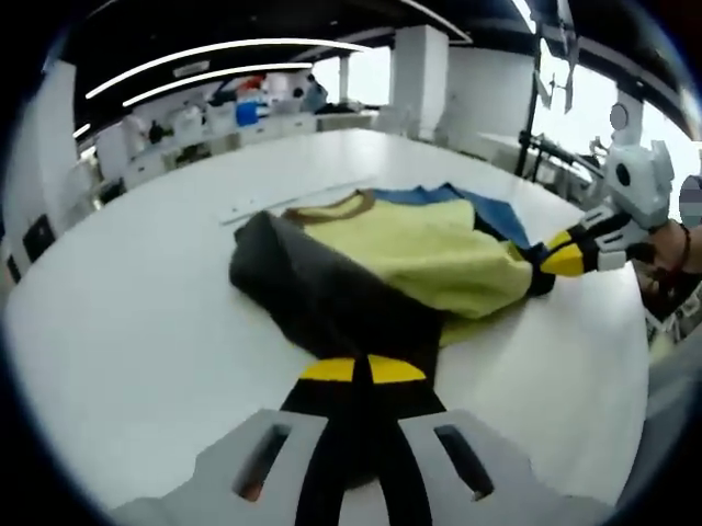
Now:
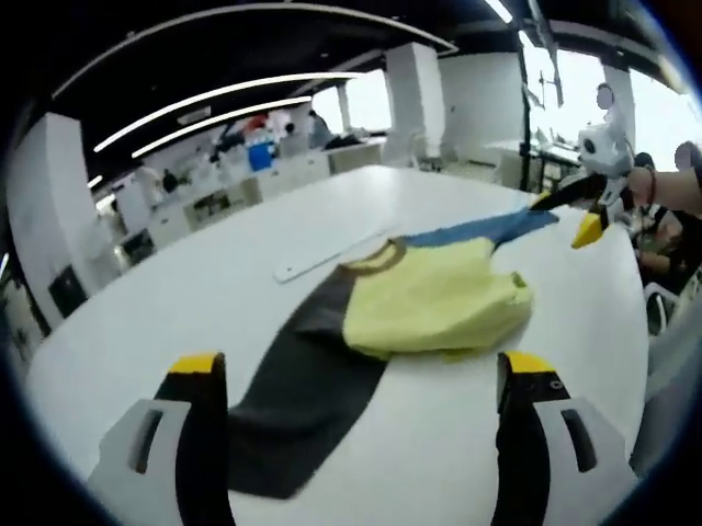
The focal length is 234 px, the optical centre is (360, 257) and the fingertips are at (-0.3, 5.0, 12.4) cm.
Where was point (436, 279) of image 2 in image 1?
[405, 236]
